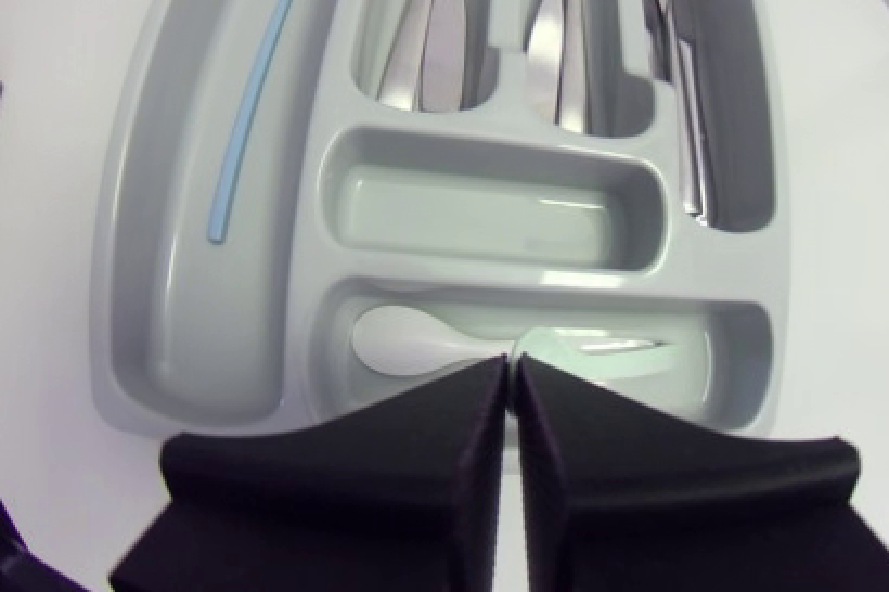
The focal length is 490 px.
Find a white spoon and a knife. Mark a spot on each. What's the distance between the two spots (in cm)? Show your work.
White spoon: pixel (413, 332), depth ≈ 18.7 cm
Knife: pixel (679, 70), depth ≈ 24.8 cm
Gap across the image ≈ 18.2 cm
Depth gap = 24.8 − 18.7 = 6.1 cm
Distance = √(gap across the image² + depth gap²) = √(18.2² + 6.1²) = 19.2 cm
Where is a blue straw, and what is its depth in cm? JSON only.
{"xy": [256, 83], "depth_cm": 19.5}
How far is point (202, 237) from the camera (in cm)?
17.8
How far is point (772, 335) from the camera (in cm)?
19.5
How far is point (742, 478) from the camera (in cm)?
3.7
